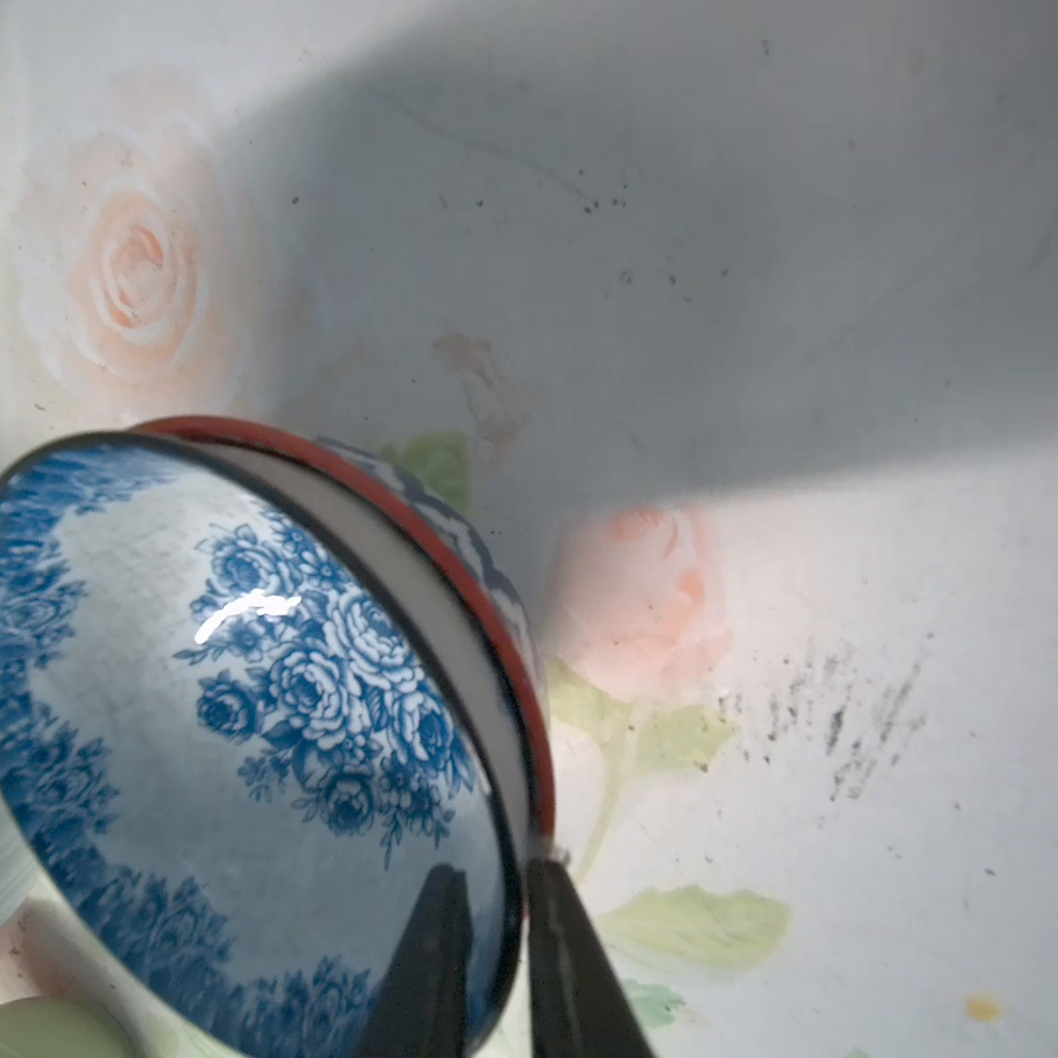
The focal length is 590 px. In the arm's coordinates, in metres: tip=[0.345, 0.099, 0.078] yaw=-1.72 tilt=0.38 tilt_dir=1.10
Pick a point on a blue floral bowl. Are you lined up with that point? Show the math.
Blue floral bowl: at (219, 715)
Spot straight below the gripper: (577, 665)
Gap right in the picture ≈ -0.077 m
Gap up in the picture ≈ -0.005 m
Picture right, in the arm's axes = (cos(yaw), sin(yaw)) = (cos(-1.72), sin(-1.72)) = (-0.149, -0.989)
Picture up, in the arm's axes = (-sin(yaw), cos(yaw)) = (0.989, -0.149)
Move = gap right · picture right + gap up · picture up = -0.077 · (-0.149, -0.989) + (-0.005) · (0.989, -0.149) = (0.007, 0.077) m
New position = tip + move = (0.345, 0.099) + (0.007, 0.077) = (0.352, 0.176) m
Length of the move = √(0.007² + 0.077²) = 0.077 m
Lined up (within 0.02 m)? 0.077 ≥ 0.02, so no
